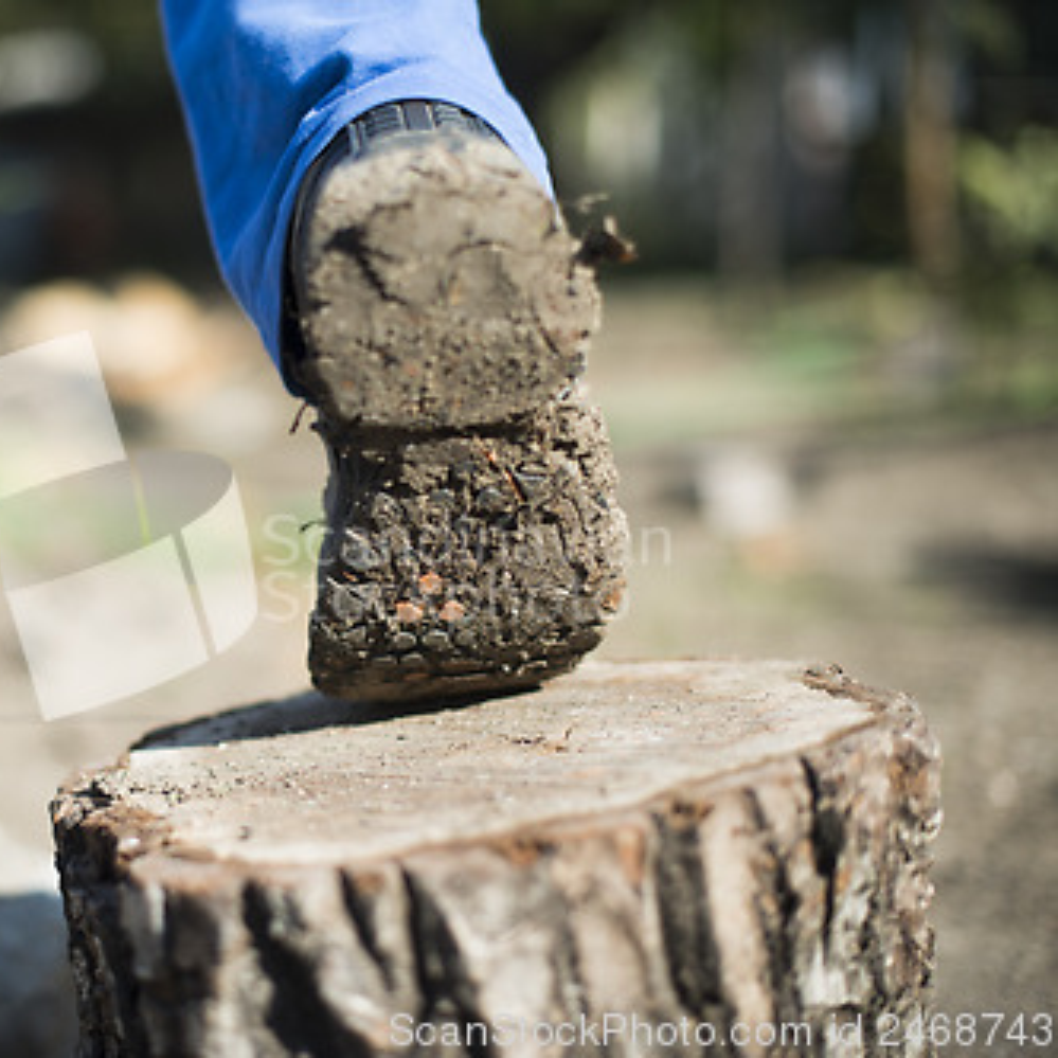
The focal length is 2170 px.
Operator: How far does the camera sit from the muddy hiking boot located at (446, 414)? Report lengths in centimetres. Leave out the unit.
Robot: 74.5
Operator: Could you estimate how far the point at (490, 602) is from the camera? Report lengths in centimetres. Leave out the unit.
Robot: 77.9
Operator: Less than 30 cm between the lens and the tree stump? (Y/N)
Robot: N.
